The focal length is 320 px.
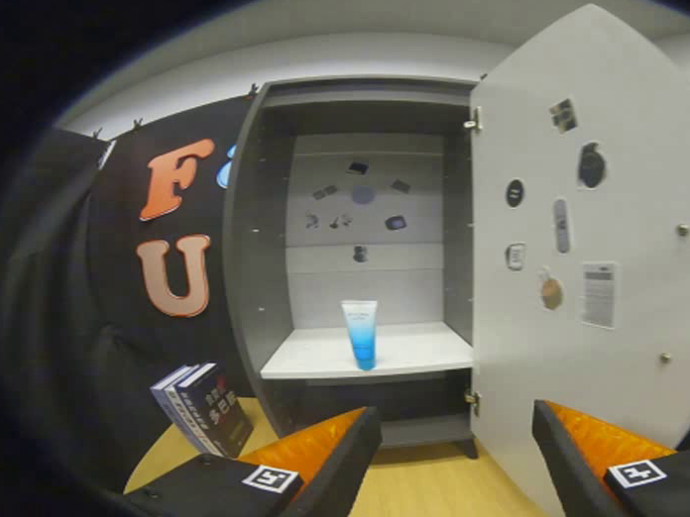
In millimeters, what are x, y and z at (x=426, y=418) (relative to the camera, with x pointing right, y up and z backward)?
(162, -412, -632)

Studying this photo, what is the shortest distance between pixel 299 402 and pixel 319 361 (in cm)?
27.7

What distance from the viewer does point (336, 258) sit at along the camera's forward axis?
80.5cm

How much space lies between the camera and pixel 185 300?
3.421 feet

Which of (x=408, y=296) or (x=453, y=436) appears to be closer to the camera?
(x=453, y=436)

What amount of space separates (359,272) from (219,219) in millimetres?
545

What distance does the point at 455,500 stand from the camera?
42.4 centimetres

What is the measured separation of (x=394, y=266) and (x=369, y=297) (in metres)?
0.107

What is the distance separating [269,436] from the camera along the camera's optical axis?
0.757 m

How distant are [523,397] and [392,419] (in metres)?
0.407

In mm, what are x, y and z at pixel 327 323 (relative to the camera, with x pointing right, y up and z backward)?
(-49, -184, -812)

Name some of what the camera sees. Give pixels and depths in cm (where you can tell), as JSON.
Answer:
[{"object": "cabinet shelf", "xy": [408, 353], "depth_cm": 58.5}, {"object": "wood table", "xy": [428, 516], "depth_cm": 39.4}, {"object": "cabinet door", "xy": [617, 258]}, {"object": "blue tube", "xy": [360, 333], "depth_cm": 47.6}]

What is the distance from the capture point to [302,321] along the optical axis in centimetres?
79.9

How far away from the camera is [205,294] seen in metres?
1.039

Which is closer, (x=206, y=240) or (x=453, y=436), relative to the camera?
(x=453, y=436)

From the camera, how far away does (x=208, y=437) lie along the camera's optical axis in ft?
1.912

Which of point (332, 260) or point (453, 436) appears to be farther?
point (332, 260)

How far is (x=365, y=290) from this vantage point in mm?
811
